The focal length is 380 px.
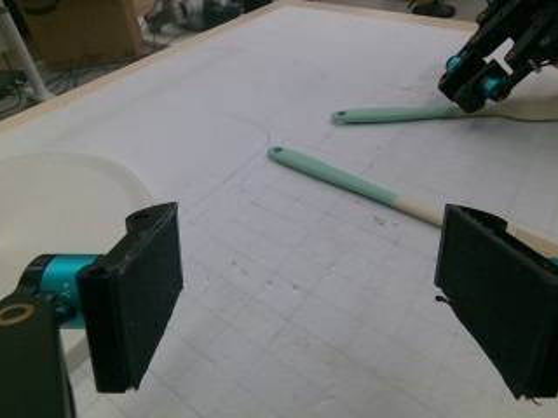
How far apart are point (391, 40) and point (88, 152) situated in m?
0.378

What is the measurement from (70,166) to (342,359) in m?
0.238

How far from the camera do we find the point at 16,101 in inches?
71.73

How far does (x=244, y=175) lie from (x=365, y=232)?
0.329 feet

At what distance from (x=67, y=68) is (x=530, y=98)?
236.5cm

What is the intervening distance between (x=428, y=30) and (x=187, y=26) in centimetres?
215.1

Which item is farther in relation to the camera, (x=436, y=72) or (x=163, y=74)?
(x=163, y=74)

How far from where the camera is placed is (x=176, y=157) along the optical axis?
303 mm

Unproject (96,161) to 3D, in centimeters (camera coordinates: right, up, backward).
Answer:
(-13.8, 3.6, -28.4)

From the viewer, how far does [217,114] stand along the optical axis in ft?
1.158

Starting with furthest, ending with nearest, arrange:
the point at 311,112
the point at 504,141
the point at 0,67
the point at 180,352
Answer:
the point at 0,67, the point at 311,112, the point at 504,141, the point at 180,352

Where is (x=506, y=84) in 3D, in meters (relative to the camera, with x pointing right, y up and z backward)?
(0.171, 0.094, -0.286)

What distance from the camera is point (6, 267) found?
21.1 centimetres

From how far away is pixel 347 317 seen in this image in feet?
0.629

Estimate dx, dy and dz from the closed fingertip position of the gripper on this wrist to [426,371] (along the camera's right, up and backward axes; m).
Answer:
(0.059, -0.066, -0.057)

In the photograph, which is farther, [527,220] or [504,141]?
[504,141]

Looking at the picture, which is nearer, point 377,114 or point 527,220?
point 527,220

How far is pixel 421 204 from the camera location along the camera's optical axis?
242mm

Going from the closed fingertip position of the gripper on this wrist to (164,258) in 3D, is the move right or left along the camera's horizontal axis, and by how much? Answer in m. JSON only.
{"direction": "left", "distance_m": 0.035}

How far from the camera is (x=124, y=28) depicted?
6.658 ft

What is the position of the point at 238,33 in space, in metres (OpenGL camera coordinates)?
(-0.057, 0.242, -0.521)

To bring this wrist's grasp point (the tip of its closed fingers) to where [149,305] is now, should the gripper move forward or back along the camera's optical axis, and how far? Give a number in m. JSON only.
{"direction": "back", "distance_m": 0.033}

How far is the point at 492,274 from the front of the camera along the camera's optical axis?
0.081 meters

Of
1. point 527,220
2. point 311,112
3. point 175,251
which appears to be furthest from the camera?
point 311,112

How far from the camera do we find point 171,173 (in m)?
0.288

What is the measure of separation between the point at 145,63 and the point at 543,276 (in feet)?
1.627

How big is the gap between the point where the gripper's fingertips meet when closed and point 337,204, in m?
0.143
